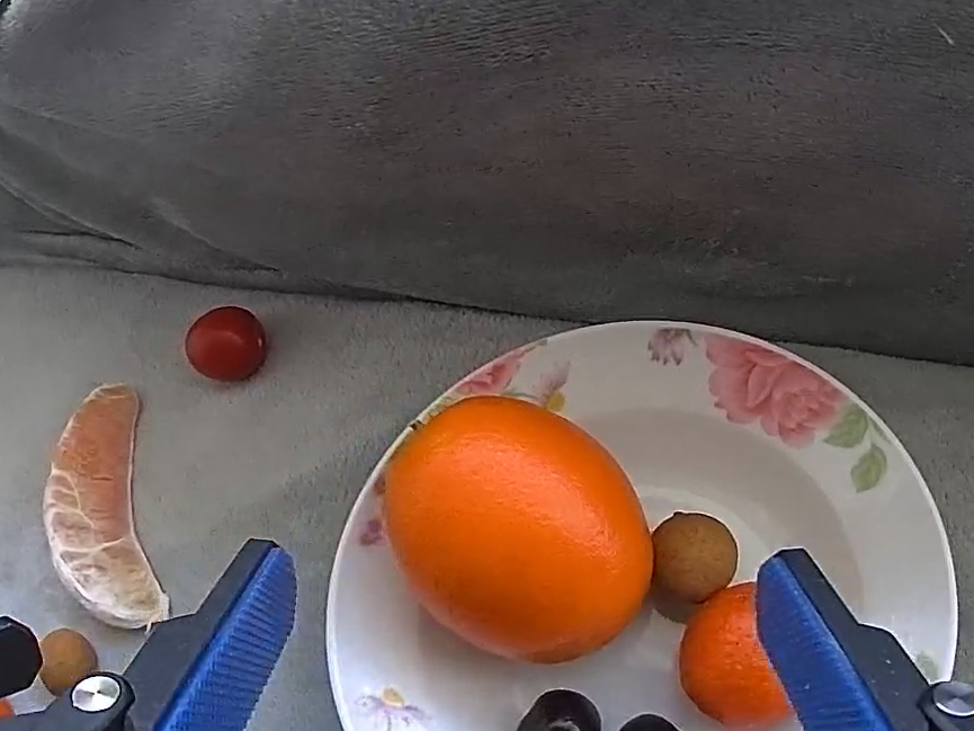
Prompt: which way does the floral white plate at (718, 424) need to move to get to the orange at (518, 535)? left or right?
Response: Left.

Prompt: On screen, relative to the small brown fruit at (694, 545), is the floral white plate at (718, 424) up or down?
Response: Up.

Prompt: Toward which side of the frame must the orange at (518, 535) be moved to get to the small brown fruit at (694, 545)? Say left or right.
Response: Right.

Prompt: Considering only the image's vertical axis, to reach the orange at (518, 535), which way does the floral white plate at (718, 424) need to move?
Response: Down.

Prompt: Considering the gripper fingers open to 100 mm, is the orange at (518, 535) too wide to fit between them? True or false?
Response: False.

